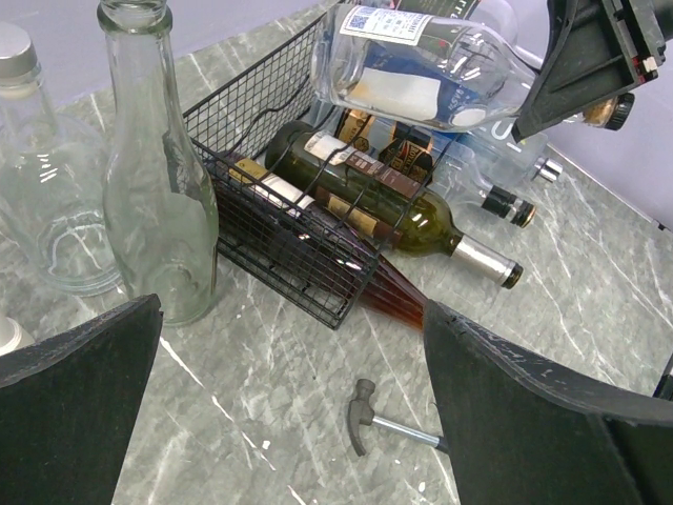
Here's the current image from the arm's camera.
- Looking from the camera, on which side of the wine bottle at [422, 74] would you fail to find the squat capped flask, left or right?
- Right
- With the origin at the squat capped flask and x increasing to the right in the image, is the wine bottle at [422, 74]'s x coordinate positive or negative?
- Positive
